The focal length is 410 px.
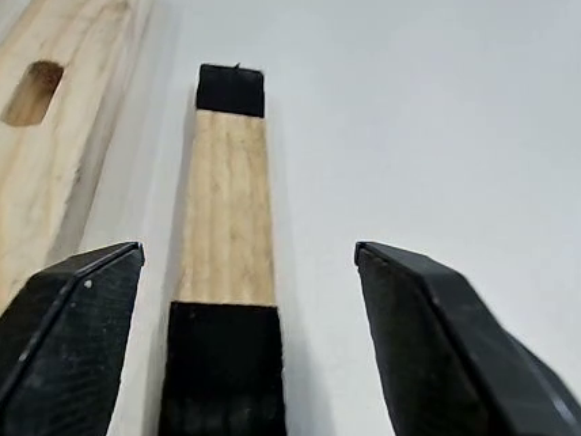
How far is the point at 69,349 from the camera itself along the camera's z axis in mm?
63

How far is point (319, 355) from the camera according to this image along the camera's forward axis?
4.37 inches

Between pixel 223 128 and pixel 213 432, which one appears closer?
pixel 213 432

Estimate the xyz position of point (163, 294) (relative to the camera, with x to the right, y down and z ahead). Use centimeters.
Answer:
(-3.6, 2.2, 11.3)

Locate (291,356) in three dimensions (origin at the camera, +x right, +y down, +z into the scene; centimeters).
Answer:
(0.0, 3.7, 10.9)

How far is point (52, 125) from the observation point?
0.359 feet

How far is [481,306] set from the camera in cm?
6.8

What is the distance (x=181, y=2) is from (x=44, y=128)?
12.2cm

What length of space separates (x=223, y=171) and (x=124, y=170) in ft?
0.114

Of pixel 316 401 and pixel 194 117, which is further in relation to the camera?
pixel 194 117

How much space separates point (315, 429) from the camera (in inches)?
3.89

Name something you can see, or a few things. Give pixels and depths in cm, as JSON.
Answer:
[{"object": "crossbar", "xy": [228, 192], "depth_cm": 12.5}]

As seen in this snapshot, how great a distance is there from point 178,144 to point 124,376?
0.082m

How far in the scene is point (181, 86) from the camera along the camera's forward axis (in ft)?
0.539

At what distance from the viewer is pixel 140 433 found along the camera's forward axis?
0.091m

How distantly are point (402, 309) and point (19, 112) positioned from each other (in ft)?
0.370

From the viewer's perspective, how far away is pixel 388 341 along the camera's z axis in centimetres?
8.4

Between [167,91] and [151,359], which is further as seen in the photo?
[167,91]
